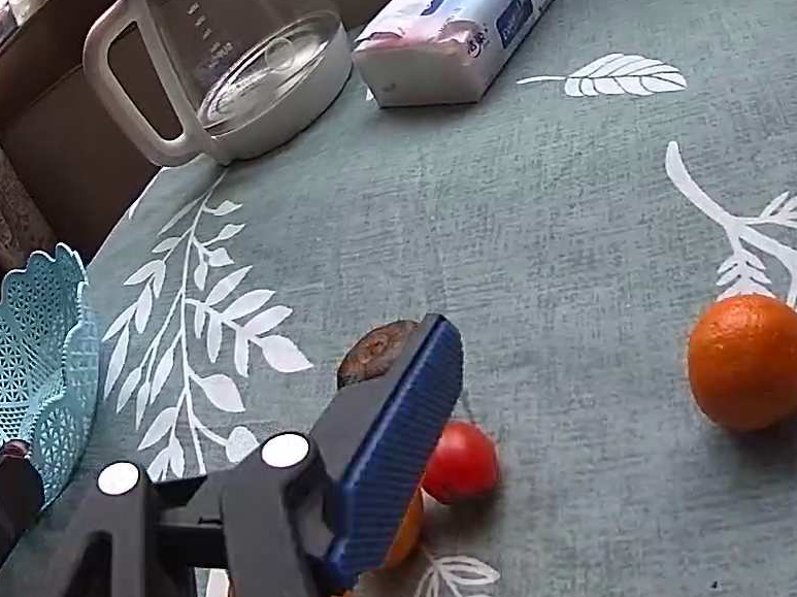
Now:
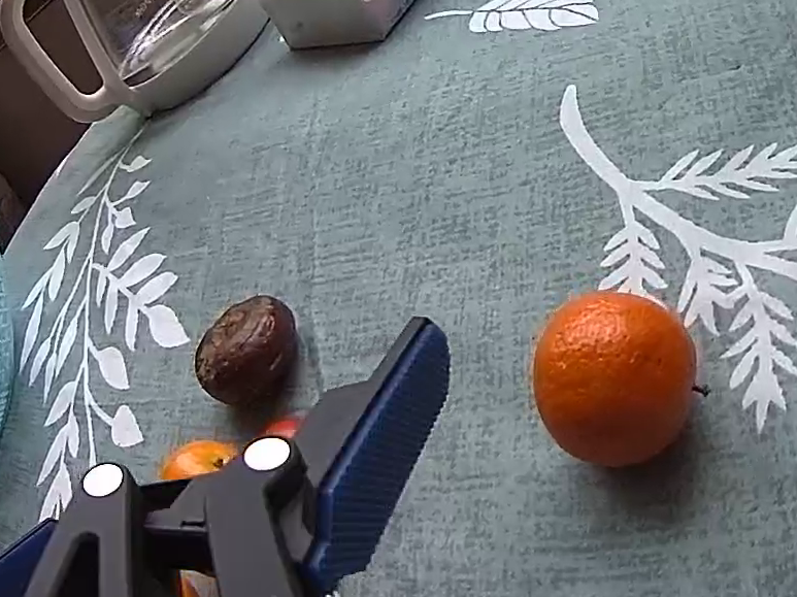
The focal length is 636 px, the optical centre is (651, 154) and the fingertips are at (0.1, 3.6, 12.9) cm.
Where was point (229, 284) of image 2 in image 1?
[352, 315]
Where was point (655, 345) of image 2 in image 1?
[787, 328]
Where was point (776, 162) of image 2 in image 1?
out of view
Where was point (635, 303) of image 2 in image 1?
[766, 300]
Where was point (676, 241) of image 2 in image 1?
[779, 262]
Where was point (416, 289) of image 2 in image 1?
[551, 311]
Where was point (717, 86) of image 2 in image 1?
out of view
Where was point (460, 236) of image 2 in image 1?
[587, 267]
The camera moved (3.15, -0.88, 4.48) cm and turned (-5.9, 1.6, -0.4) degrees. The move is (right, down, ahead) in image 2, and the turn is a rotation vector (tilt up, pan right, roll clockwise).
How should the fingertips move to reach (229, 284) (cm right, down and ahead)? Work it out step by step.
In image 1: (352, 315)
Lens distortion: too large to triangulate
Depth: about 21.5 cm
Right of the camera: about -17.3 cm
Down from the camera: about 5.3 cm
Offset = (right, down, depth) - fingertips = (-17.3, 5.3, 21.5) - (0.1, 3.6, 12.9) = (-17.4, 1.7, 8.6) cm
Between the fingers? no
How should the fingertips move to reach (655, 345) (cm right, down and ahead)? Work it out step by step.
In image 1: (787, 328)
Lens distortion: small
Corrected for the turn = (787, 328) rotated by (5.9, -1.6, 0.4) degrees = (765, 259)
Disparity in x = 765 - 655 = 110 px
Pixels from centre = 765 - 651 = 114 px
Depth = (focal length * move right - pixels from centre * move ahead) / disparity = (636 * 3.15 - 114 * 4.48) / 110 = (2003.4 - 510.72) / 110 = 1492.68 / 110 = 13.6 cm
Right of the camera = (x - centre x) * depth / focal length = (655 - 651) * 13.6 / 636 = 0.1 cm
Down from the camera = (y - centre y) * depth / focal length = (345 - 154) * 13.6 / 636 = 4.1 cm
Offset = (right, down, depth) - fingertips = (0.1, 4.1, 13.6) - (0.1, 3.6, 12.9) = (0.0, 0.5, 0.7) cm
Between the fingers? yes
